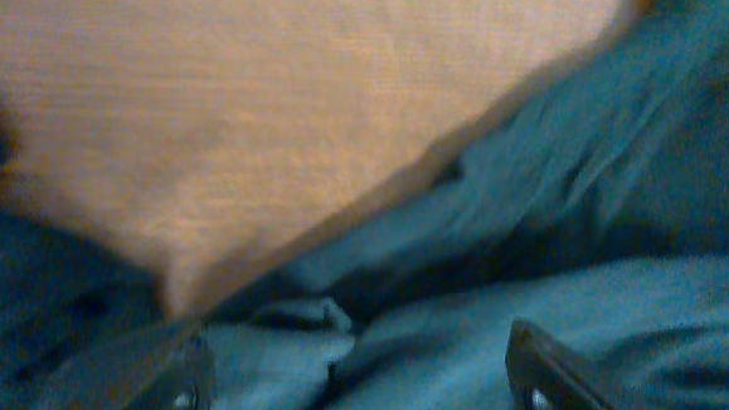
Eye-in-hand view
* **the spot at [550, 384] vs the spot at [610, 287] farther:** The spot at [610, 287]
* **nearest pick (the spot at [529, 63], the spot at [98, 328]):** The spot at [98, 328]
* **proximity winner the spot at [159, 312] vs the spot at [607, 106]:** The spot at [159, 312]
